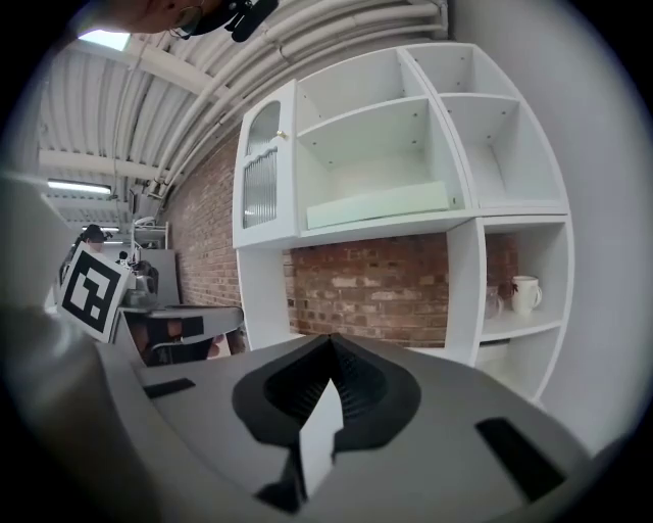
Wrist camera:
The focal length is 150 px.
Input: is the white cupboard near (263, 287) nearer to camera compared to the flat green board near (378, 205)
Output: nope
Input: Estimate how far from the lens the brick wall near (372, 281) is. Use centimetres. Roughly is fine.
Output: about 64 centimeters
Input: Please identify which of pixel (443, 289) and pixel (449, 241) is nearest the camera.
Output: pixel (449, 241)
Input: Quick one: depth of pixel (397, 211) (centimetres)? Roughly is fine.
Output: about 30 centimeters
